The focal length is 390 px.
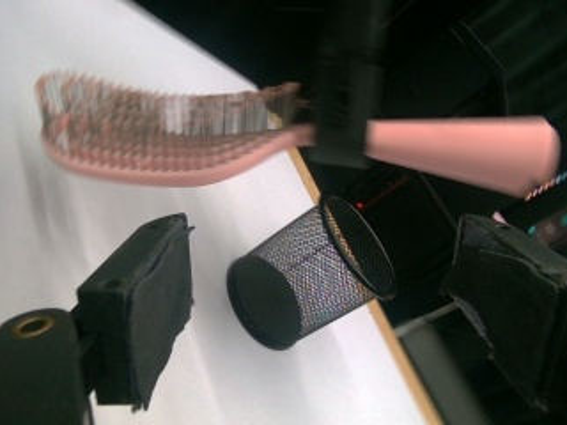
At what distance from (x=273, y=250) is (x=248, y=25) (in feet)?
3.86

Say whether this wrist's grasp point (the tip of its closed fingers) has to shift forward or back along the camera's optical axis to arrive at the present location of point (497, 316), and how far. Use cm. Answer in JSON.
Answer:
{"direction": "back", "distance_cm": 3.3}

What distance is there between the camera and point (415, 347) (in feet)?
5.46

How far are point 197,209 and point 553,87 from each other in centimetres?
190.9

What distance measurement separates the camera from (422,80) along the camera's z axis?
1464 millimetres

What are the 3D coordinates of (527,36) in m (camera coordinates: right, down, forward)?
(1.101, -0.797, 1.711)

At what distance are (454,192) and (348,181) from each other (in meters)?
0.49

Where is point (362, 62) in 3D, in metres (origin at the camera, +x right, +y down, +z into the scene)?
(0.029, -0.055, 0.141)

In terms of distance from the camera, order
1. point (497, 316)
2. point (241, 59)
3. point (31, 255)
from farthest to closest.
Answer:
point (241, 59) → point (31, 255) → point (497, 316)

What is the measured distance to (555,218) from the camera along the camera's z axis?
4.537ft

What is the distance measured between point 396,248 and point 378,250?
5.055 feet

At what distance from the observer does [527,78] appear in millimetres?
1703

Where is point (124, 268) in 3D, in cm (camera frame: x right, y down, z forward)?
(-2.8, 1.0, 6.9)

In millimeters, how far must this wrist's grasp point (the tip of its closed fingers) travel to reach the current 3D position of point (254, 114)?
68

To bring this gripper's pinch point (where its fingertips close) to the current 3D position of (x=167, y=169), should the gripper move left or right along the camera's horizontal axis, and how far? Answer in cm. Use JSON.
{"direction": "left", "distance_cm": 5.5}

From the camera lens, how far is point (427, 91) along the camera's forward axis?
1.45 metres

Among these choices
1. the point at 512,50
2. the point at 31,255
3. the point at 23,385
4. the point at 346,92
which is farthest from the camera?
the point at 512,50

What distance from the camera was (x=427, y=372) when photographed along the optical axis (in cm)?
162.5

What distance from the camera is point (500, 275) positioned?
0.256 ft

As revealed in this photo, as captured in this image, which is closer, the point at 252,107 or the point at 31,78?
the point at 252,107

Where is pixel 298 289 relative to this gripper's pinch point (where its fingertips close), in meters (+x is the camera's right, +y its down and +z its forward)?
(0.000, 0.046, 0.151)

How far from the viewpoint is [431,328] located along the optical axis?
1635 millimetres

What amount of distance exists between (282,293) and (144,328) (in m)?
0.20

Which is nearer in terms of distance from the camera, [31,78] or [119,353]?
[119,353]

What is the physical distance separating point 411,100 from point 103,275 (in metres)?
1.57

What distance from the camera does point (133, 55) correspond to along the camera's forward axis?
14.99 inches
